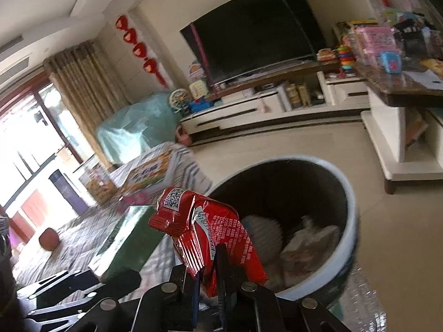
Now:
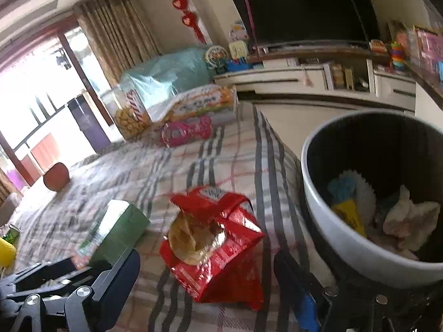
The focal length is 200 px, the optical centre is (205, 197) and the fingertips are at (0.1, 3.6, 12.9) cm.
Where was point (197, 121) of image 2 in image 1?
[139, 193]
